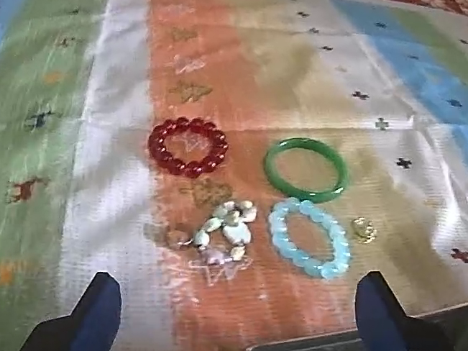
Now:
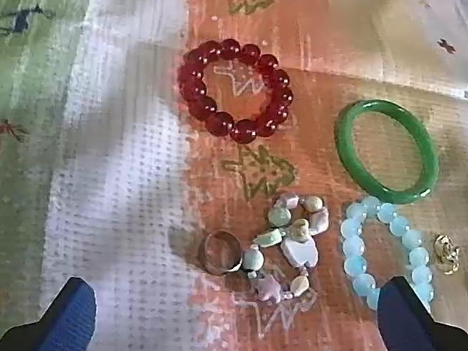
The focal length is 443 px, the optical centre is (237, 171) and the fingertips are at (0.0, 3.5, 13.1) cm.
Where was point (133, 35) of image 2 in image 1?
[115, 123]
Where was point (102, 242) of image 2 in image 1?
[99, 233]
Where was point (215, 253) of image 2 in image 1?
[176, 237]
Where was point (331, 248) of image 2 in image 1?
[262, 231]
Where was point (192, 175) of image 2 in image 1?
[159, 197]
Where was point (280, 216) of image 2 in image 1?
[220, 213]
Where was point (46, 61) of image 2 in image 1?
[59, 142]
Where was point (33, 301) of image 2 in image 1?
[55, 264]
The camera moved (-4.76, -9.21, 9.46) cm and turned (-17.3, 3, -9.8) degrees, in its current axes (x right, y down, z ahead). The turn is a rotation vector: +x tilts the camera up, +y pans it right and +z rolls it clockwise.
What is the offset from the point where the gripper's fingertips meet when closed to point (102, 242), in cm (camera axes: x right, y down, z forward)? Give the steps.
Same point in image 1: (99, 233)
Lens distortion: small
With the camera's turn undone = (99, 233) rotated by (17.3, -3, 9.8) degrees = (74, 71)
Parallax in y = 71 - 242 = -171 px
Pixels from centre = 71 - 171 = -100 px
Depth = (focal length · move down - pixels from centre · move ahead) / parallax = (443 · (-9.21) - (-100) · 9.46) / (-171) = (-4080.03 - (-946)) / (-171) = -3134.03 / (-171) = 18.3 cm
Right of the camera ≈ -5.8 cm
Down from the camera ≈ 3.1 cm
Offset = (right, down, depth) - fingertips = (-5.8, 3.1, 18.3) - (0.0, 3.5, 13.1) = (-5.8, -0.4, 5.2) cm
Is that point where the fingertips would close? no
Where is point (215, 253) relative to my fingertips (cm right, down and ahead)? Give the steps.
Same point in image 1: (176, 237)
Lens distortion: small
With the camera's turn undone = (176, 237) rotated by (17.3, -3, 9.8) degrees = (153, 89)
Parallax in y = 89 - 253 = -164 px
Pixels from centre = 89 - 171 = -82 px
Depth = (focal length · move down - pixels from centre · move ahead) / parallax = (443 · (-9.21) - (-82) · 9.46) / (-164) = (-4080.03 - (-775.72)) / (-164) = -3304.31 / (-164) = 20.1 cm
Right of the camera = (x - centre x) · depth / focal length = (215 - 237) · 20.1 / 443 = -1.0 cm
Down from the camera = (y - centre y) · depth / focal length = (253 - 171) · 20.1 / 443 = 3.7 cm
Offset = (right, down, depth) - fingertips = (-1.0, 3.7, 20.1) - (0.0, 3.5, 13.1) = (-1.0, 0.2, 7.0) cm
Is that point where the fingertips would close? no
